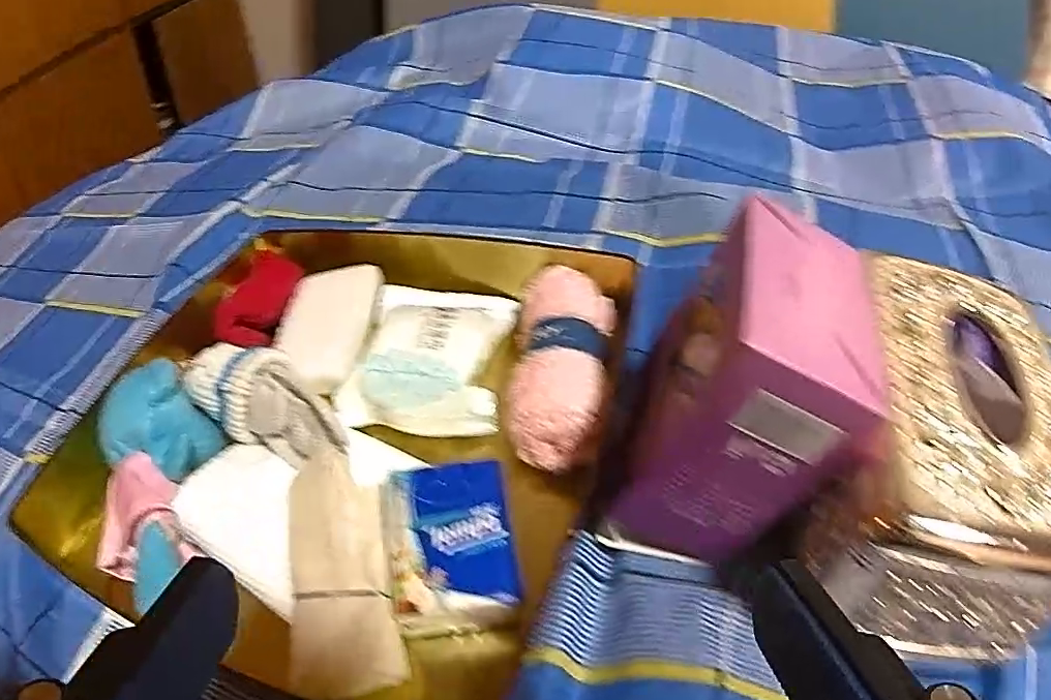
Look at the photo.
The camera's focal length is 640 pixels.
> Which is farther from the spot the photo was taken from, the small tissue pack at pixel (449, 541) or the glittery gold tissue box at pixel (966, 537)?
The small tissue pack.
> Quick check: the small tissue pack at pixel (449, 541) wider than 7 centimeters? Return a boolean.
False
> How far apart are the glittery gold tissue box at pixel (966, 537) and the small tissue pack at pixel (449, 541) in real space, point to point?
~19.4 centimeters.
